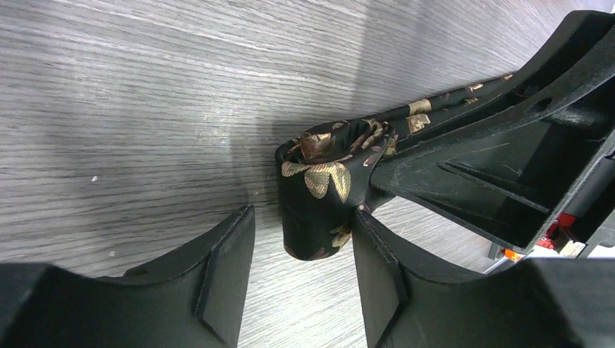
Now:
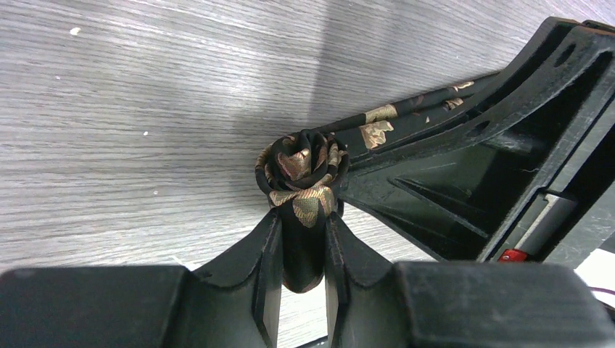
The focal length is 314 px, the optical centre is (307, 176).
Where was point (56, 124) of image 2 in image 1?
out of view
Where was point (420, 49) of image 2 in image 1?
[403, 61]
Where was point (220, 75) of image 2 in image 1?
[190, 97]
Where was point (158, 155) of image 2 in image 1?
[113, 205]
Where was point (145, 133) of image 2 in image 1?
[93, 178]
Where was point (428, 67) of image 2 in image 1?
[411, 80]
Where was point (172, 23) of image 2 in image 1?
[125, 34]
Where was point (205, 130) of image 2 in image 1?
[174, 168]
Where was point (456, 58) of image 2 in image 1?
[436, 69]
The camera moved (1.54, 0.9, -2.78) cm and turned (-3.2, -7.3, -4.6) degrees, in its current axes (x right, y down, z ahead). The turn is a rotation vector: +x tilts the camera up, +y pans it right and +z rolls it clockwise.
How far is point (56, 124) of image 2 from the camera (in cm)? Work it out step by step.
Same point in image 1: out of view, so can't triangulate
Estimated depth ≈ 12.3 cm
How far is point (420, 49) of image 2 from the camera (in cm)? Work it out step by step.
Same point in image 1: (403, 61)
Lens distortion: small
Without the rotation = (403, 61) rotated by (3.2, 7.3, 4.6) degrees = (462, 45)
Parallax in x = 462 − 420 = 42 px
Pixels from centre = 462 − 307 = 155 px
Depth = (focal length × move right − pixels from centre × move ahead) / parallax = (314 × 1.54 − 155 × (-2.78)) / 42 = (483.56 − (-430.9)) / 42 = 914.46 / 42 = 21.8 cm
